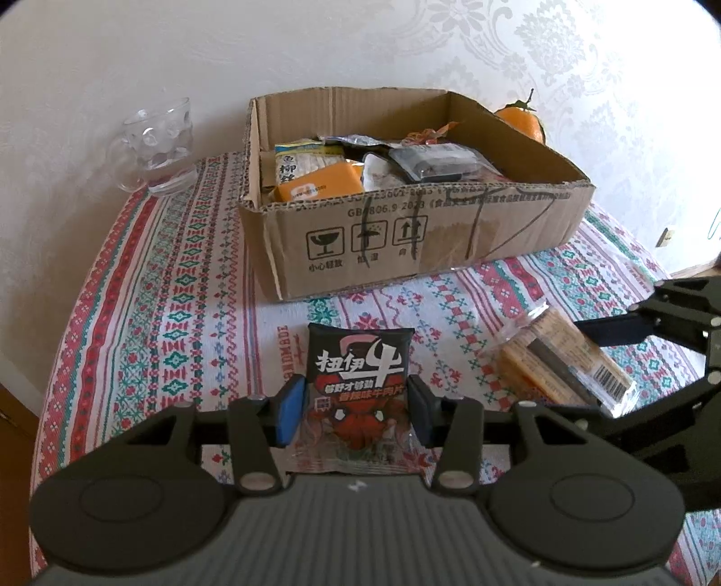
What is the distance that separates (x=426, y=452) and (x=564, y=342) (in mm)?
97

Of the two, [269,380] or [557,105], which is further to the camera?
[557,105]

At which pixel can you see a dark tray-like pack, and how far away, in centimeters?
(428, 165), 24.1 centimeters

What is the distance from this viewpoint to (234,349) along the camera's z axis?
0.183m

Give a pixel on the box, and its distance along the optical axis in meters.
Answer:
(406,235), 0.188 meters

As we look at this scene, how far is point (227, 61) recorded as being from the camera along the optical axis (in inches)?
11.42

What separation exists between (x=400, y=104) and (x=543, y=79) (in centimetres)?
26.2

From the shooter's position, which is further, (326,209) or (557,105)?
(557,105)

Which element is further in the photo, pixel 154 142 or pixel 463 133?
pixel 463 133

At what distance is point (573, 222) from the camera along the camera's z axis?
22.0 centimetres

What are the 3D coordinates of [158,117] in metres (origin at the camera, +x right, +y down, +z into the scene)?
(-0.210, -0.196, 0.270)

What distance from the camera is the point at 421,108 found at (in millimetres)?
366

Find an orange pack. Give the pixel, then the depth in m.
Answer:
(316, 185), 0.203 m

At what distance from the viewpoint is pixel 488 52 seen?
1.120ft

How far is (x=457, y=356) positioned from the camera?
0.182 metres

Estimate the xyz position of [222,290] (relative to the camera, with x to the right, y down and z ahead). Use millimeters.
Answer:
(-92, -9, 218)

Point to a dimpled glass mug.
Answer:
(156, 144)

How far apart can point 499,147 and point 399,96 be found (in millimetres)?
136

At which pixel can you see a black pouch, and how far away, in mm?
(358, 365), 145 mm

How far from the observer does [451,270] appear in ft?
0.738

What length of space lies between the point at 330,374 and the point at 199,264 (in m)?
0.153

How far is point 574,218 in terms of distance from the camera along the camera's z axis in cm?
21.8
